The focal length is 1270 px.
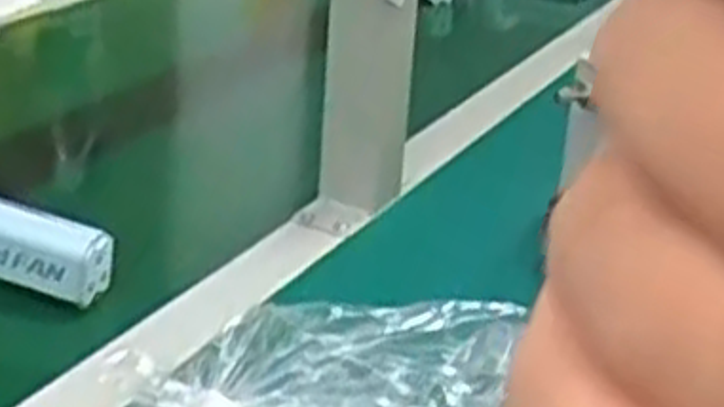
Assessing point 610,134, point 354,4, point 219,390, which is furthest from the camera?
point 354,4

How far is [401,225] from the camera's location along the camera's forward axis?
0.822 metres

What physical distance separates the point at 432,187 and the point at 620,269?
0.671 meters

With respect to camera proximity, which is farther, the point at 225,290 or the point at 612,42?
the point at 225,290

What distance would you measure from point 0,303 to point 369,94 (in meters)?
0.238

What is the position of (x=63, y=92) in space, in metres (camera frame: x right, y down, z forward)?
(-0.300, -0.113, 1.305)

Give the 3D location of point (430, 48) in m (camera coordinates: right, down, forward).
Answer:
(0.070, -0.159, 1.291)

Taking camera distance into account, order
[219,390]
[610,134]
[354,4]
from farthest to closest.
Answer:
[354,4] → [219,390] → [610,134]

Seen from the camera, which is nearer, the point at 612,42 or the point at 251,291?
the point at 612,42

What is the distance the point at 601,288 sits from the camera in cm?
12.9

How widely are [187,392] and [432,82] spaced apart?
0.785m

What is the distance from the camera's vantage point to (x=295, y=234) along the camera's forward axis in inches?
30.17

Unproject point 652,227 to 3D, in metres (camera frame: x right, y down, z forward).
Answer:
(0.029, 0.002, 0.123)

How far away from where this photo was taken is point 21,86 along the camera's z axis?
1405 mm

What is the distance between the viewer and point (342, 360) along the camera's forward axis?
1.865 ft

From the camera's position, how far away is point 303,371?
1.863 ft

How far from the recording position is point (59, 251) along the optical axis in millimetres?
656

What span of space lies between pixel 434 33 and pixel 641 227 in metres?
1.147

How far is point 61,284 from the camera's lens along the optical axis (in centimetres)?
65.9

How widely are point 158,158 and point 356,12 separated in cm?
91.9

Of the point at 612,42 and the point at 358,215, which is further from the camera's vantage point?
the point at 358,215

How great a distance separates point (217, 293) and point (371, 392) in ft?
0.739

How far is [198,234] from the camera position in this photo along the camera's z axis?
1.703m
